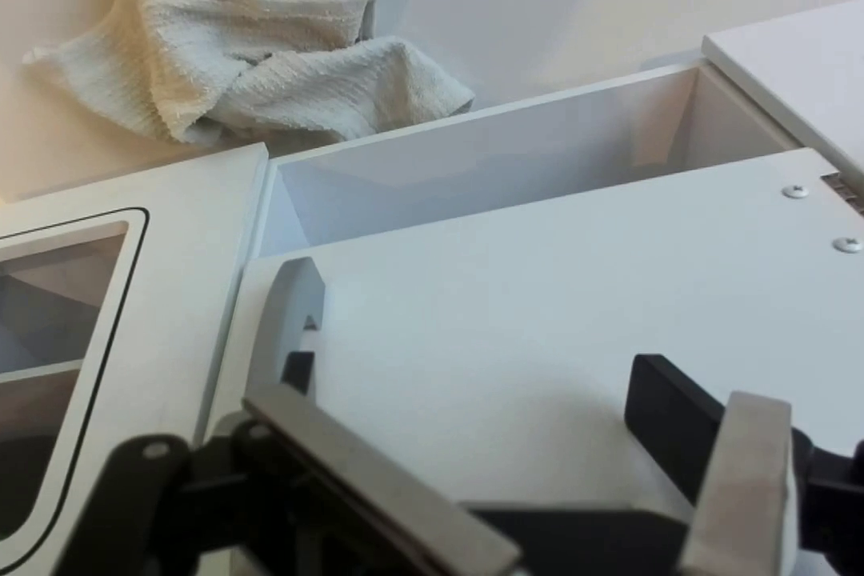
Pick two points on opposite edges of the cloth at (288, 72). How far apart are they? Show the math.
Actual size ~ 25.2 cm
Endpoints: (36, 72), (445, 72)
Size in the image = 445 - 36 = 409 px
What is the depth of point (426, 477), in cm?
17.1
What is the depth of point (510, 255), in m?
0.232
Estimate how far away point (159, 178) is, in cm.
34.8
